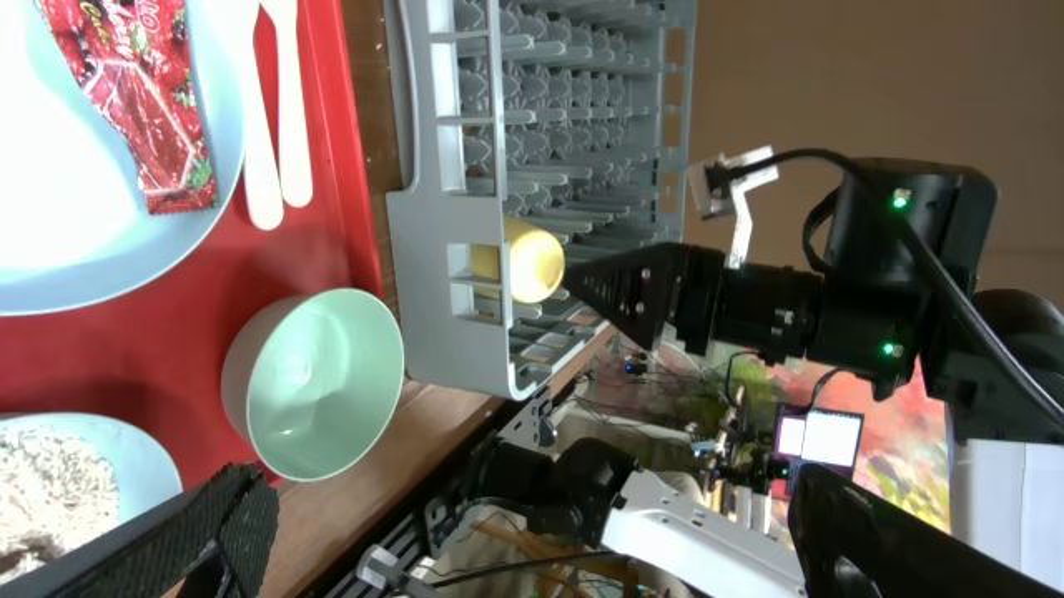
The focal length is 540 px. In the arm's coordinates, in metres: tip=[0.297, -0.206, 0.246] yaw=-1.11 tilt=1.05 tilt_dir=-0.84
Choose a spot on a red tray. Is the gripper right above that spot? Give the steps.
Red tray: at (120, 357)
Spot straight below the gripper: (23, 312)
Offset right in the image ≈ 0.037 m
Offset up in the image ≈ -0.035 m
Image right, in the arm's axes = (cos(yaw), sin(yaw)) = (cos(-1.11), sin(-1.11)) = (0.445, -0.896)
Image up, in the arm's axes = (-sin(yaw), cos(yaw)) = (0.896, 0.445)
Move = offset right × image right + offset up × image up = 0.037 × (0.445, -0.896) + (-0.035) × (0.896, 0.445) = (-0.015, -0.049) m
Goal = tip + move = (0.297, -0.206) + (-0.015, -0.049) = (0.282, -0.255) m
Length of the move = √((-0.015)² + (-0.049)²) = 0.051 m
Lined up (within 0.02 m)? 0.051 ≥ 0.02, so no
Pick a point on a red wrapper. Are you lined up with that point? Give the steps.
Red wrapper: at (120, 35)
Spot straight below the gripper: (23, 312)
Offset right in the image ≈ 0.052 m
Offset up in the image ≈ 0.114 m
Image right, in the arm's axes = (cos(yaw), sin(yaw)) = (cos(-1.11), sin(-1.11)) = (0.445, -0.896)
Image up, in the arm's axes = (-sin(yaw), cos(yaw)) = (0.896, 0.445)
Move = offset right × image right + offset up × image up = 0.052 × (0.445, -0.896) + 0.114 × (0.896, 0.445) = (0.125, 0.004) m
Goal = tip + move = (0.297, -0.206) + (0.125, 0.004) = (0.422, -0.202) m
Length of the move = √(0.125² + 0.004²) = 0.125 m
Lined up (within 0.02 m)? 0.125 ≥ 0.02, so no
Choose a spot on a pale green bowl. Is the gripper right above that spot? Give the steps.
Pale green bowl: at (311, 372)
Spot straight below the gripper: (23, 312)
Offset right in the image ≈ 0.147 m
Offset up in the image ≈ -0.077 m
Image right, in the arm's axes = (cos(yaw), sin(yaw)) = (cos(-1.11), sin(-1.11)) = (0.445, -0.896)
Image up, in the arm's axes = (-sin(yaw), cos(yaw)) = (0.896, 0.445)
Move = offset right × image right + offset up × image up = 0.147 × (0.445, -0.896) + (-0.077) × (0.896, 0.445) = (-0.004, -0.166) m
Goal = tip + move = (0.297, -0.206) + (-0.004, -0.166) = (0.293, -0.372) m
Length of the move = √((-0.004)² + (-0.166)²) = 0.166 m
Lined up (within 0.02 m)? 0.166 ≥ 0.02, so no
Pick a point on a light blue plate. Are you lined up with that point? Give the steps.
Light blue plate: at (87, 248)
Spot straight below the gripper: (23, 312)
Offset right in the image ≈ 0.030 m
Offset up in the image ≈ 0.021 m
Image right, in the arm's axes = (cos(yaw), sin(yaw)) = (cos(-1.11), sin(-1.11)) = (0.445, -0.896)
Image up, in the arm's axes = (-sin(yaw), cos(yaw)) = (0.896, 0.445)
Move = offset right × image right + offset up × image up = 0.030 × (0.445, -0.896) + 0.021 × (0.896, 0.445) = (0.032, -0.018) m
Goal = tip + move = (0.297, -0.206) + (0.032, -0.018) = (0.329, -0.224) m
Length of the move = √(0.032² + (-0.018)²) = 0.037 m
Lined up (within 0.02 m)? 0.037 ≥ 0.02, so no
